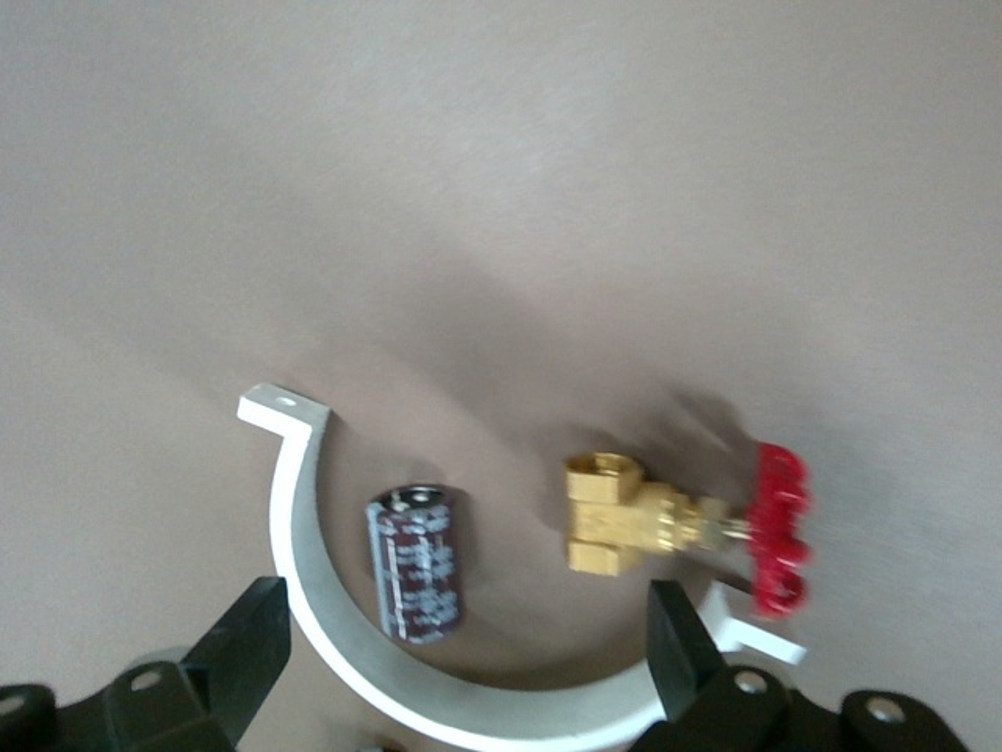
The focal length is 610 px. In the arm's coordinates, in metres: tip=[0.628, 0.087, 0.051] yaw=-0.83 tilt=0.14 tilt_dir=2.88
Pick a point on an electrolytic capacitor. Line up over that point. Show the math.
Electrolytic capacitor: pixel (414, 563)
Spot straight below the gripper: (496, 526)
Offset right in the image ≈ -0.024 m
Offset up in the image ≈ -0.002 m
Image right, in the arm's axes = (cos(yaw), sin(yaw)) = (cos(-0.83), sin(-0.83)) = (0.675, -0.738)
Image up, in the arm's axes = (-sin(yaw), cos(yaw)) = (0.738, 0.675)
Move = offset right * image right + offset up * image up = -0.024 * (0.675, -0.738) + (-0.002) * (0.738, 0.675) = (-0.018, 0.016) m
Target = tip + move = (0.628, 0.087) + (-0.018, 0.016) = (0.610, 0.103) m
Distance to move = sqrt((-0.018)^2 + 0.016^2) = 0.024 m
Already lined up (within 0.02 m)? 0.024 >= 0.02, so no
